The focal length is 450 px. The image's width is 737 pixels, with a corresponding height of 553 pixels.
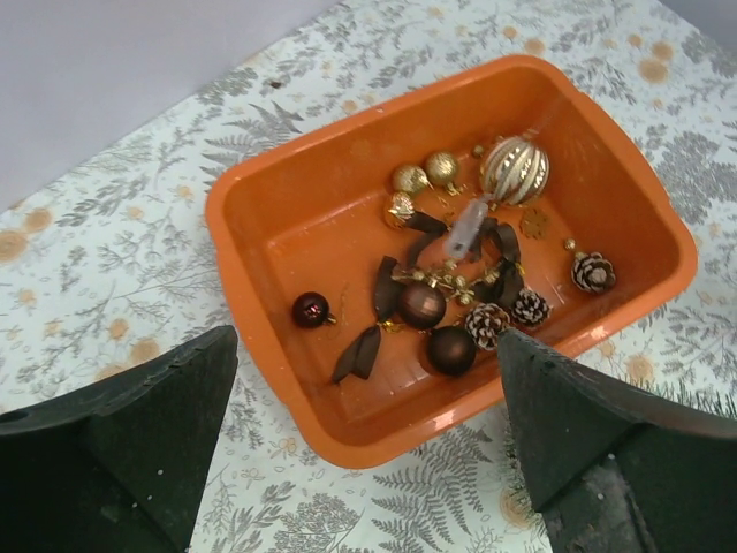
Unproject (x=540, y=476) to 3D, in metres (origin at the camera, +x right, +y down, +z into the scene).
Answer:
(0.043, 0.049, 0.112)

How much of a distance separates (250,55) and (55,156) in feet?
0.852

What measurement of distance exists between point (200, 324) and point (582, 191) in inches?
16.55

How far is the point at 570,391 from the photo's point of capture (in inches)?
3.75

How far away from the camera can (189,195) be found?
1.672 feet

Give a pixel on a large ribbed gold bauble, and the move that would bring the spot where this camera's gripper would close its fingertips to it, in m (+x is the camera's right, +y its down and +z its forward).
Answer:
(515, 169), offset (0.149, -0.132, 0.304)

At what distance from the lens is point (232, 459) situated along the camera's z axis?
16.62 inches

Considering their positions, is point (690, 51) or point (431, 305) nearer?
point (431, 305)

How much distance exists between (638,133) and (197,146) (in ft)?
1.788

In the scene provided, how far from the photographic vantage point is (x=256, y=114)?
1.798 feet

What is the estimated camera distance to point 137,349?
1.483 ft

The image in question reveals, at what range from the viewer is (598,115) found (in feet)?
1.418

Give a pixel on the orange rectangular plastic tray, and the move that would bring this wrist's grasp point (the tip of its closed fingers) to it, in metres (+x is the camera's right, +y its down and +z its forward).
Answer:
(298, 154), offset (-0.063, -0.134, 0.262)

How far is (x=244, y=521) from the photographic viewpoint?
406mm

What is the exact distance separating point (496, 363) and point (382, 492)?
0.161m

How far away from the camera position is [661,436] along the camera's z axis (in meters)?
0.066

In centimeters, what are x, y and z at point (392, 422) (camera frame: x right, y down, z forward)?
(1.9, 11.9, 37.9)

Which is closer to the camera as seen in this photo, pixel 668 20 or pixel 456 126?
pixel 456 126

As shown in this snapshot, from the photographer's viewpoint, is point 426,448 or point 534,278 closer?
point 426,448
